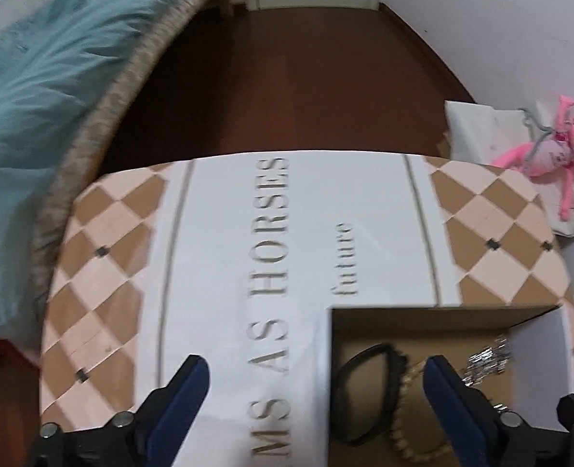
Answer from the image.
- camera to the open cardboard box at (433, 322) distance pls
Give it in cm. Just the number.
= 16.9
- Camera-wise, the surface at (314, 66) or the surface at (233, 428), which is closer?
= surface at (233, 428)
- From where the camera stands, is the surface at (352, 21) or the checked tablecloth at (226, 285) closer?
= checked tablecloth at (226, 285)
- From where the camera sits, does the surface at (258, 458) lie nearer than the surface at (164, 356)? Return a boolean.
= true
